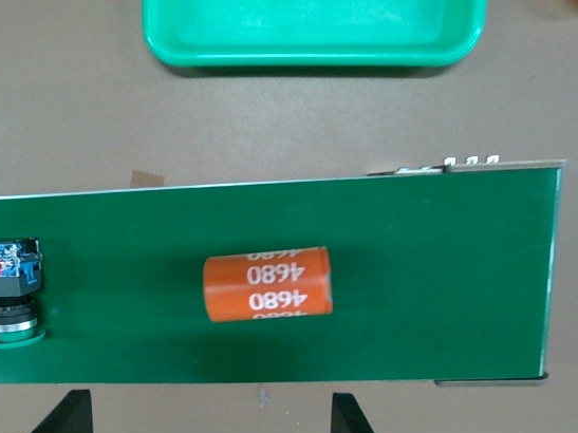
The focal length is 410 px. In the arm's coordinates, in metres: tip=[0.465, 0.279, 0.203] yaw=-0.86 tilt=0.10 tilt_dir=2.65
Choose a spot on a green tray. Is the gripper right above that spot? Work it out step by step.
Green tray: pixel (189, 32)
Where the gripper would land: (239, 323)
Offset right in the image: about -0.047 m
Offset up in the image: about 0.214 m
Image right, in the arm's axes = (cos(yaw), sin(yaw)) = (cos(-0.86), sin(-0.86)) = (0.652, -0.758)
Image up, in the arm's axes = (-sin(yaw), cos(yaw)) = (0.758, 0.652)
Move = offset right * image right + offset up * image up = -0.047 * (0.652, -0.758) + 0.214 * (0.758, 0.652) = (0.132, 0.175) m
Goal = tip + move = (0.465, 0.279) + (0.132, 0.175) = (0.597, 0.454) m
Length of the move = sqrt(0.132^2 + 0.175^2) = 0.219 m
Lined up (within 0.02 m)? 0.219 >= 0.02, so no
